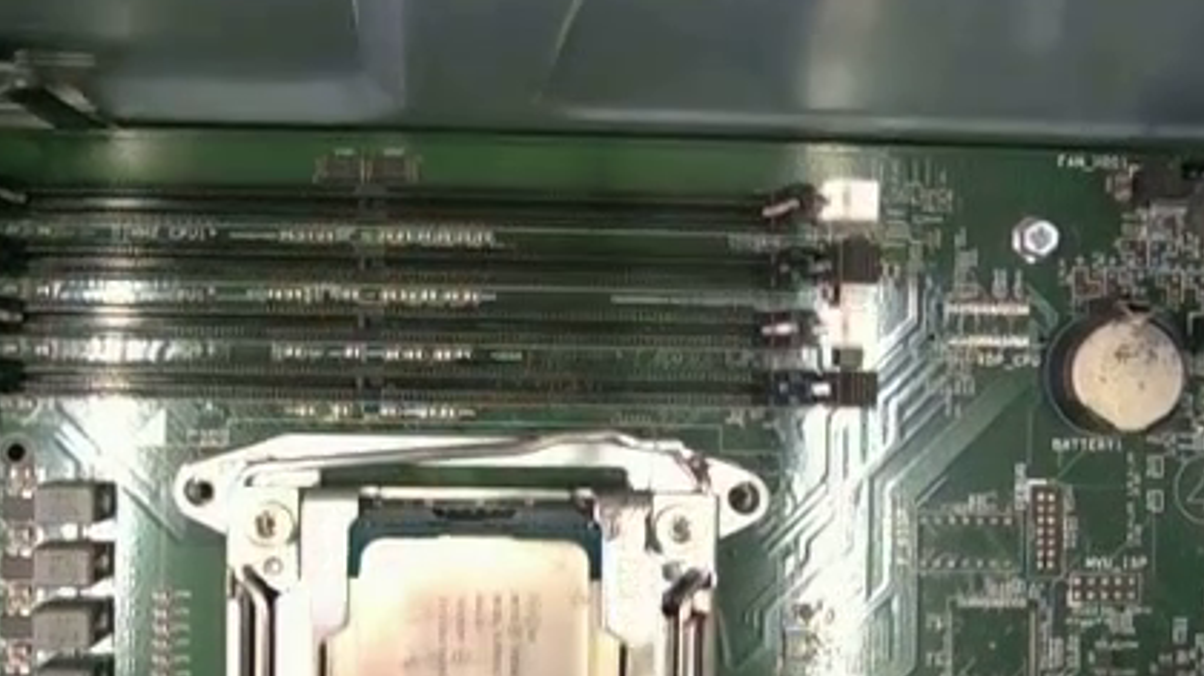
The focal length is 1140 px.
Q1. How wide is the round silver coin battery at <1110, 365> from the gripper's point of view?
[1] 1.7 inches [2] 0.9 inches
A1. 2

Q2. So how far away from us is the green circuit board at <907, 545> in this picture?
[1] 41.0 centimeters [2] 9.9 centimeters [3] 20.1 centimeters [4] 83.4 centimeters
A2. 3

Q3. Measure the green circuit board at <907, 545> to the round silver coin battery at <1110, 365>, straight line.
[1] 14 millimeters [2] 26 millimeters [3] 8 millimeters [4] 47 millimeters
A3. 4

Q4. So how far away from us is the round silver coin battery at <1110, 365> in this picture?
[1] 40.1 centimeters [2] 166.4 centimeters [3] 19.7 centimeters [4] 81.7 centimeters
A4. 3

